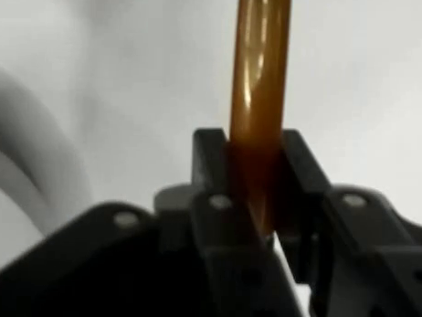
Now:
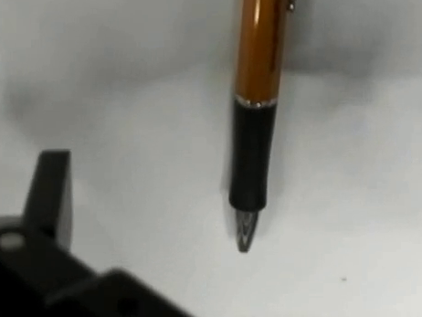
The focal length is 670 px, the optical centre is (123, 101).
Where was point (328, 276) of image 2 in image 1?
hidden
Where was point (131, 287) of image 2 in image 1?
on the gripper
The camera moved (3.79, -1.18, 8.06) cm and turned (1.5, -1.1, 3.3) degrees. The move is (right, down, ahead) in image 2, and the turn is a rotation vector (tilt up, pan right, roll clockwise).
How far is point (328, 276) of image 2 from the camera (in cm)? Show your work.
In image 1: hidden, so can't triangulate
Depth by eye ≈ 23.2 cm
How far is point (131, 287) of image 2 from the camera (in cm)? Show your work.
In image 1: it moves with the camera, so can't triangulate
Depth by eye ≈ 9.6 cm
